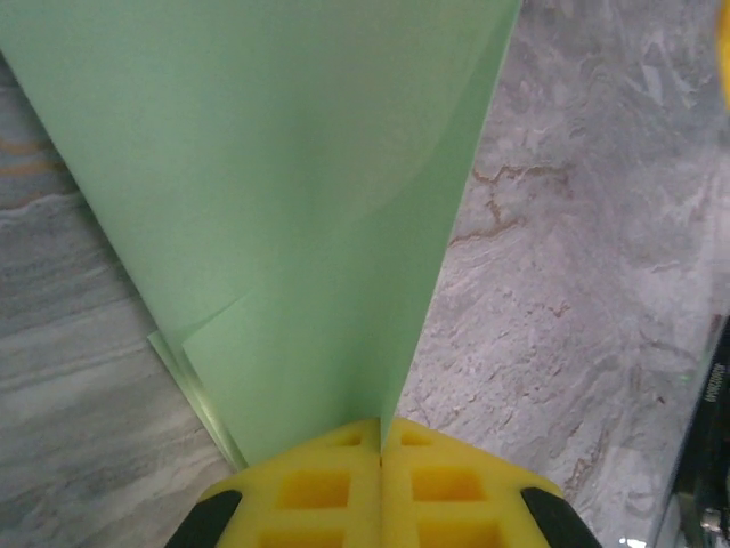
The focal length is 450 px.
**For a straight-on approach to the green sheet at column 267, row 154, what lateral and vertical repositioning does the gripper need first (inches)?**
Left 0.8 inches, up 2.2 inches.

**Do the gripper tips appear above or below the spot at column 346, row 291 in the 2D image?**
Below.

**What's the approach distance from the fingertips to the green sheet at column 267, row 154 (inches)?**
0.5 inches.

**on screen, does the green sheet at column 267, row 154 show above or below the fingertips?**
Above.

